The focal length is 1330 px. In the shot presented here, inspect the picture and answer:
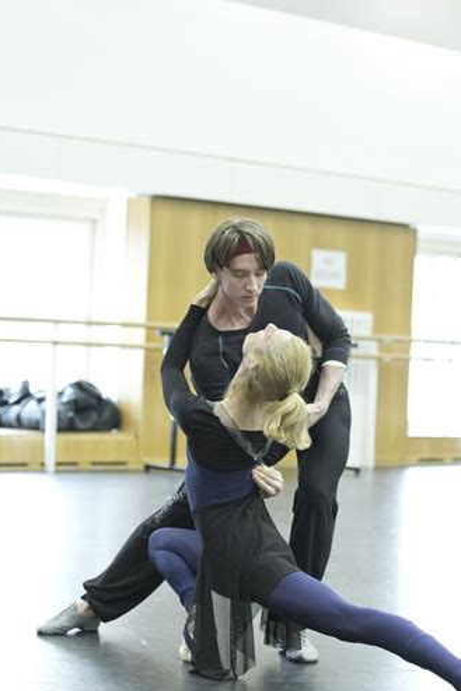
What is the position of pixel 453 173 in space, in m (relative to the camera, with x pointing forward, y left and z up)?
(11.63, -1.95, 1.51)

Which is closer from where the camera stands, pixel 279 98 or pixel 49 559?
pixel 49 559

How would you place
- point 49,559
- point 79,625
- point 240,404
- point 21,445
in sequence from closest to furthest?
point 240,404, point 79,625, point 49,559, point 21,445

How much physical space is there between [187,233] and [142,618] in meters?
6.23

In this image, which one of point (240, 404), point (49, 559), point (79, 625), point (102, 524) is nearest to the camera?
point (240, 404)

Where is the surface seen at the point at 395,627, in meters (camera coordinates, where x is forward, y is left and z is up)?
(3.06, -0.38, -0.65)

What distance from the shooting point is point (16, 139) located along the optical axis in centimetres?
924

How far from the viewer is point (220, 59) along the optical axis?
1020cm

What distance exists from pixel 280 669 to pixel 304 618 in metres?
0.50

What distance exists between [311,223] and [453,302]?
8.97 ft

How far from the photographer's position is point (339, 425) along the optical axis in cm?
374

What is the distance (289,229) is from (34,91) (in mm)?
2489

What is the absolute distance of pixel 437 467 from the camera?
11335mm

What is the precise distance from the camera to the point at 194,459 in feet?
11.1

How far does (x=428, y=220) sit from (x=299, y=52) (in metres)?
1.91

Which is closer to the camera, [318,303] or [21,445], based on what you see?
[318,303]

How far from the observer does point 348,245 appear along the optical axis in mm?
11150

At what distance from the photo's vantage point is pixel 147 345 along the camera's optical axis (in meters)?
9.81

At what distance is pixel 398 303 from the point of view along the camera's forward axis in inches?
453

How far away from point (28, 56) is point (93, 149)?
0.78 metres

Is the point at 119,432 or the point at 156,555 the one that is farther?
the point at 119,432

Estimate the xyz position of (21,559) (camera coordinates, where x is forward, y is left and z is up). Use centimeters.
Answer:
(520, 82, -84)

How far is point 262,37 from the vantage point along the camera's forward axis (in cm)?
1044
